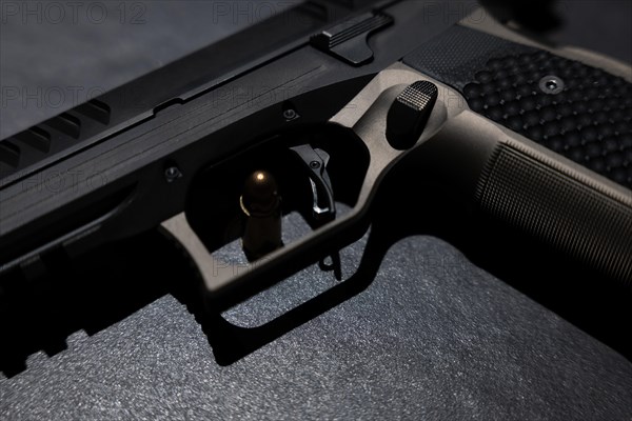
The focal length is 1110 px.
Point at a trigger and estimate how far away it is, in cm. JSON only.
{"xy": [318, 182], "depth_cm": 31.9}
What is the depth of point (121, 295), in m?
0.328
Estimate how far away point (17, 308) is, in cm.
30.2
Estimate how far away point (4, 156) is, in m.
0.305
